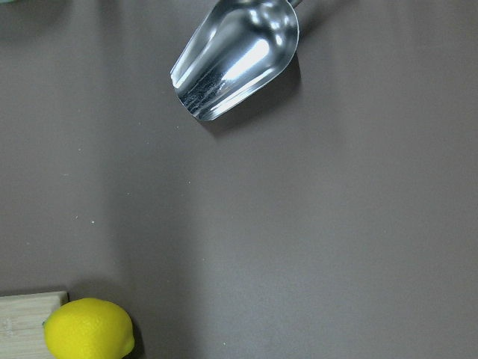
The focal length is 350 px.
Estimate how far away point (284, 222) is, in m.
0.379
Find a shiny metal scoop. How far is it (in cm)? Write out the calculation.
Pixel: (243, 45)
Edge pixels: (202, 23), (273, 78)
Apparent size = √((273 - 202)² + (78 - 23)²) = 90 px
Actual size ≈ 9.3 cm
Distance from the camera = focal length × actual size / apparent size = 350 × 9.3 / 90 = 36.2 cm
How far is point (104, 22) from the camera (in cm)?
39.6
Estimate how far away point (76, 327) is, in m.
0.333
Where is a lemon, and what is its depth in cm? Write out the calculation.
Pixel: (88, 328)
Edge pixels: (44, 328), (131, 328)
Apparent size = 131 - 44 = 87 px
Actual size ≈ 8.3 cm
Distance from the camera = focal length × actual size / apparent size = 350 × 8.3 / 87 = 33.4 cm
